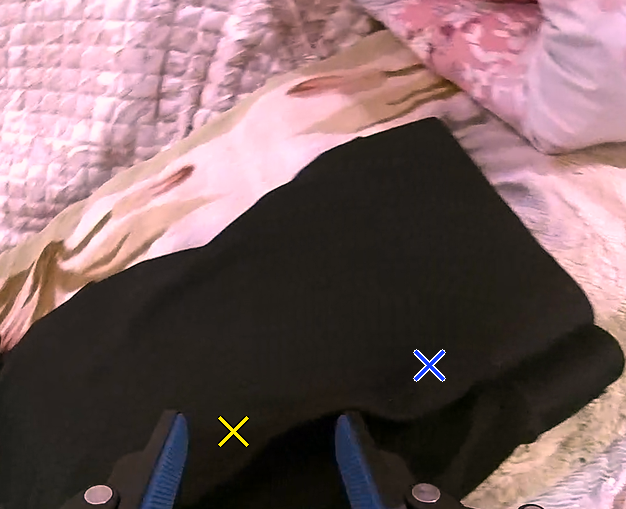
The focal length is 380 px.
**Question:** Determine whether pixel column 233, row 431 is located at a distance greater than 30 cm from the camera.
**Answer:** no

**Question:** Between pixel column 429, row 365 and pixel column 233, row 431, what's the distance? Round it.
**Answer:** 8 cm

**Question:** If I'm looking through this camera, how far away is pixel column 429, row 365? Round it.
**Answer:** 13 cm

